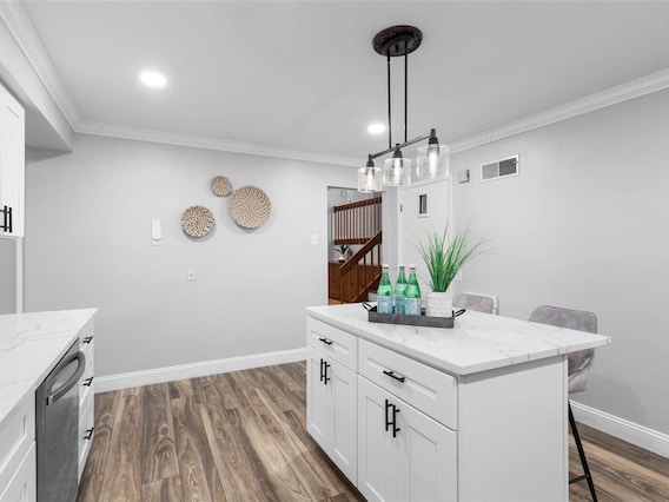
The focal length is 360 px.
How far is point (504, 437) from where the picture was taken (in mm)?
1341

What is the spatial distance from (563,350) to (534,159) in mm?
2187

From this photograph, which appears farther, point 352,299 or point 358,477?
point 352,299

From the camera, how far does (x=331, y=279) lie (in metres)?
7.28

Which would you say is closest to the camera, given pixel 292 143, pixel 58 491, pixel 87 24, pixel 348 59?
pixel 58 491

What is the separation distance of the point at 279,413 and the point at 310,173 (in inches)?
101

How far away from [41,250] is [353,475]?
3028mm

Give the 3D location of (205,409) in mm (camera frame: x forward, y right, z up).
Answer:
(2833, -1034, -1265)

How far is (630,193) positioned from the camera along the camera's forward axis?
8.27ft

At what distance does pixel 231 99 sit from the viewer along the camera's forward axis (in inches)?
104

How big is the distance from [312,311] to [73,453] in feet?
4.42

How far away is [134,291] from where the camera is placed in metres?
3.28

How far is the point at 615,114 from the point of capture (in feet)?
8.54

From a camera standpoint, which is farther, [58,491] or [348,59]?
[348,59]

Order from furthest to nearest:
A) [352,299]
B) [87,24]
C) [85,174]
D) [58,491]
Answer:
[352,299] > [85,174] > [87,24] > [58,491]

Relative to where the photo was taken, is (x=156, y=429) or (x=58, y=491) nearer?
(x=58, y=491)

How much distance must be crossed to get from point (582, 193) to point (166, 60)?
9.87ft

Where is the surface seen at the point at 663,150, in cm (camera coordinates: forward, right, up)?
(238, 209, 64)

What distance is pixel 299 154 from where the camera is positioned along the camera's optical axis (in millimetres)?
4049

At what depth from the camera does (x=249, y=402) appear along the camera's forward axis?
9.79 ft

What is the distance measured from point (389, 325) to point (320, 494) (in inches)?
38.1

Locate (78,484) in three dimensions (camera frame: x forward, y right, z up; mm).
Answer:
(1803, -1323, -1205)

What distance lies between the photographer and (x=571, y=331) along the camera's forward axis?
174cm
